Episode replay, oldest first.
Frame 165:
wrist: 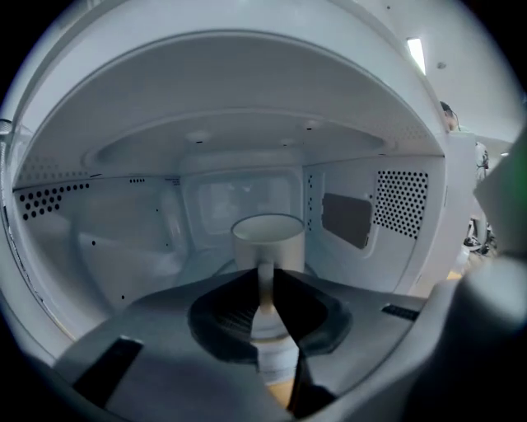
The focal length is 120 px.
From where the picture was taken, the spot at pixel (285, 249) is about 0.11 metres away.
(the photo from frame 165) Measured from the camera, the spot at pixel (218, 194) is 0.25 metres away.
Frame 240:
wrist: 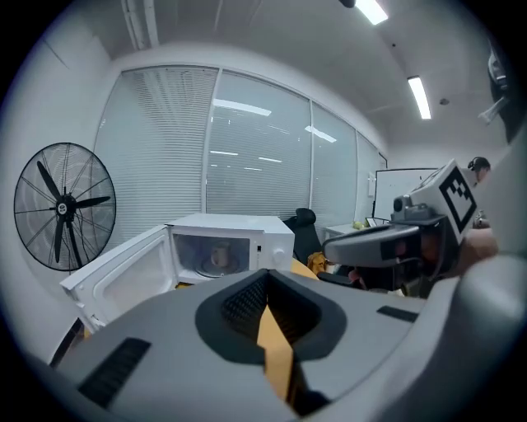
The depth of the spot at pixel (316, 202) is 1.39 metres.
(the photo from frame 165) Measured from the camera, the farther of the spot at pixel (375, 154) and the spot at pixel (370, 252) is the spot at pixel (370, 252).
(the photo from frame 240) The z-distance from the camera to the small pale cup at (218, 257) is 0.47 metres.
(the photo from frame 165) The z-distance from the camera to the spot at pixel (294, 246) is 0.11 metres.
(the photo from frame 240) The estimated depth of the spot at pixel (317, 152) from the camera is 1.32 metres.
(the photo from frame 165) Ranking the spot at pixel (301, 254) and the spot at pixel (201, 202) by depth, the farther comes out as the spot at pixel (201, 202).
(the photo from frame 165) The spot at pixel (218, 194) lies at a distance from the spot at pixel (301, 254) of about 0.21 metres.
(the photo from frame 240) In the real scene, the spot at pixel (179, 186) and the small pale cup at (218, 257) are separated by 0.69 metres, point to point.
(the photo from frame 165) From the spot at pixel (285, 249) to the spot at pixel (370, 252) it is 0.12 metres.
